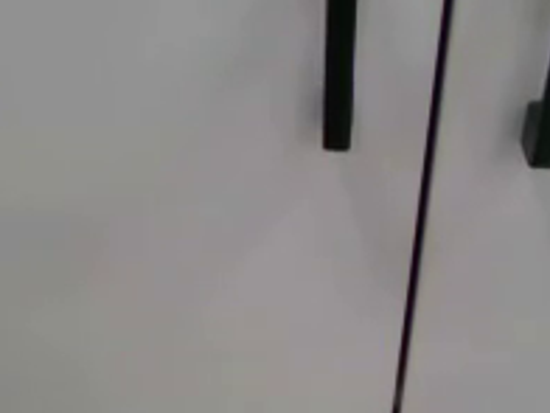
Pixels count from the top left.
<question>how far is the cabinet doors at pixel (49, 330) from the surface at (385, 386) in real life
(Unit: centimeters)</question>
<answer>~18.7 centimeters</answer>
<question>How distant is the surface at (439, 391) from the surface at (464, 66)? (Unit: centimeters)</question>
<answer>~19.7 centimeters</answer>
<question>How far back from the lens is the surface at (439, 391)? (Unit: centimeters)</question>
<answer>~50.6 centimeters</answer>
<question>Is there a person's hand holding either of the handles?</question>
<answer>No, nobody's hand is on the handles.</answer>
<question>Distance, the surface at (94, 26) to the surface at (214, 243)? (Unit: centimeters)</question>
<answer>~12.2 centimeters</answer>
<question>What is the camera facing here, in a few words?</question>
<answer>The front of a pale cabinet</answer>
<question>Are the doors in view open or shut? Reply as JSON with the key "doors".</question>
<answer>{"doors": "shut"}</answer>
